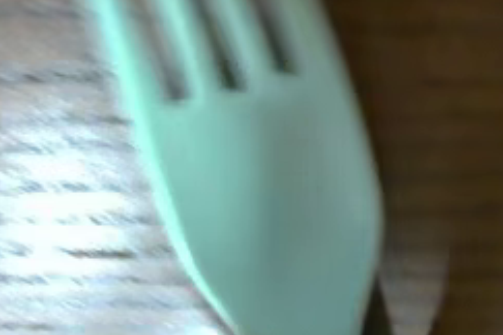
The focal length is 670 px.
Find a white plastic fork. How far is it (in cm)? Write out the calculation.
Pixel: (255, 143)
Endpoints: (172, 241), (372, 161)
Size in the image = √((372 - 172)² + (241 - 161)²) = 215 px
Actual size ≈ 2.7 cm
Distance = focal length · actual size / size in the image = 670 · 2.7 / 215 = 8.4 cm
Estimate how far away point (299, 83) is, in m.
0.077
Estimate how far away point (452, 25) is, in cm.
7.6
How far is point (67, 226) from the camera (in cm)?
8.7
